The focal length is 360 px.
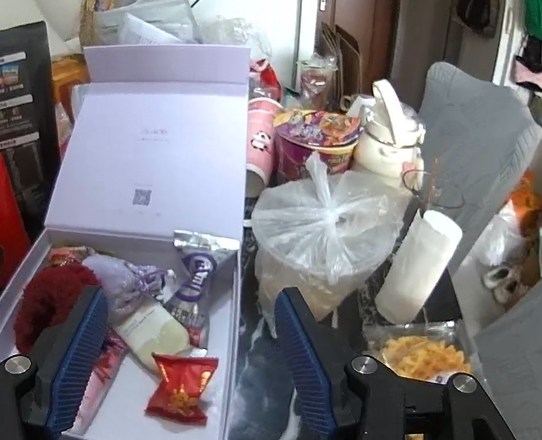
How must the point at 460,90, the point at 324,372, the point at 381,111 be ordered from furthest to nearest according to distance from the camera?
the point at 460,90 > the point at 381,111 > the point at 324,372

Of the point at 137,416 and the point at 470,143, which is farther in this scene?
the point at 470,143

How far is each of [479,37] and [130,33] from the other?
2.067m

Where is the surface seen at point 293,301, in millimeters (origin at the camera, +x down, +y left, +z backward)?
(27, -8, -117)

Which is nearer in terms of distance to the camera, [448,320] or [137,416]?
[137,416]

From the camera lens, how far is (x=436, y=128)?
763 millimetres

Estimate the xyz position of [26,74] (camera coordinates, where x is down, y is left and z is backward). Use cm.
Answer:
(-17.1, 27.8, -32.4)

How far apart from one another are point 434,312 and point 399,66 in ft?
11.831

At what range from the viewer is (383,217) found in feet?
1.143

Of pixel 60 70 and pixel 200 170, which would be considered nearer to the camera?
pixel 200 170

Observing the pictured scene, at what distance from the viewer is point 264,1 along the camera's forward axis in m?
0.862

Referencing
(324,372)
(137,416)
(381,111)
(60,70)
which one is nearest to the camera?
(324,372)

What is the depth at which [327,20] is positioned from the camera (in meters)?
3.416

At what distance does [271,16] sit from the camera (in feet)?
2.918

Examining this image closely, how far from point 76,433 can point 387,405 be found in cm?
26.9

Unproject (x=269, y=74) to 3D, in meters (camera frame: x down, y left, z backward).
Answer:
(-0.318, -0.007, -0.751)

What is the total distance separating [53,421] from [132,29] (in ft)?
1.969

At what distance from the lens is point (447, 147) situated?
705mm

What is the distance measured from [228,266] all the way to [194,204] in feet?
0.248

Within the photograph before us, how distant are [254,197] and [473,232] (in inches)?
15.73

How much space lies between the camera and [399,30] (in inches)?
125.92

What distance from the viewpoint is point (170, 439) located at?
0.250m

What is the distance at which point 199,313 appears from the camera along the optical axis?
323 mm
